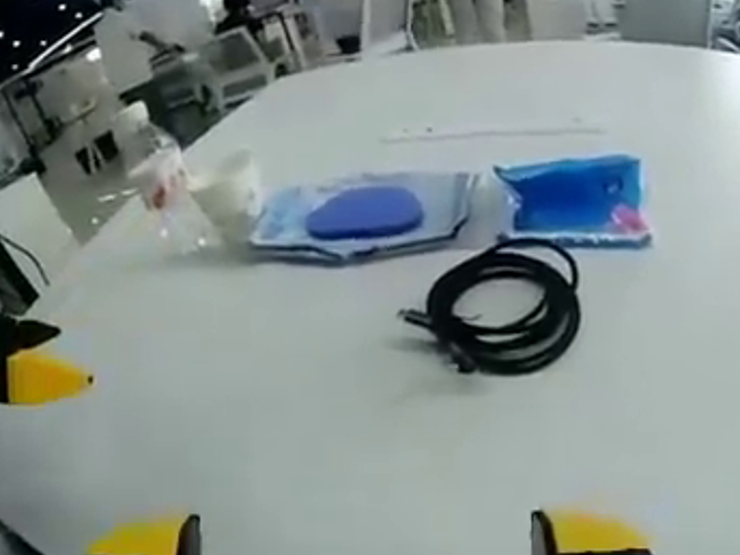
(1) Quick check: the cup at <229, 192> wider than 4 centimetres? Answer yes or no.
Solution: Yes.
(2) Using depth, how far is the cup at <229, 192> from the blue pouch at <577, 203>? No need to be exact. Say it as you would aloud.
Solution: Thirty centimetres.
(3) From the camera, how far is the cup at <229, 192>? No need to be exact. Say it as you would aloud.
Solution: Thirty-nine centimetres.
